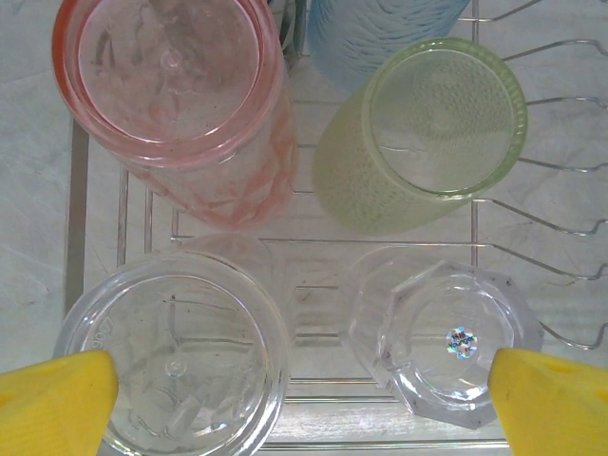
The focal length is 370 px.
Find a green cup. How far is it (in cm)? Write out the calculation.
Location: (427, 123)
Edges: (367, 81), (469, 200)
Size in pixels = sqrt((469 - 367)^2 + (200 - 81)^2) = 157 px
Physical size ≈ 5.4 cm
Depth = focal length * physical size / size in pixels = 370 * 5.4 / 157 = 12.7 cm
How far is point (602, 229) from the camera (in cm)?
27.7
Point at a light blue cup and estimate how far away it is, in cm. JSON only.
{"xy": [380, 28], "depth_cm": 17.1}
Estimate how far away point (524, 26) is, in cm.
27.8
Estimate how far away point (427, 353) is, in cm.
15.1
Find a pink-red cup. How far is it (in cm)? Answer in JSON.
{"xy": [171, 85], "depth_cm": 10.0}
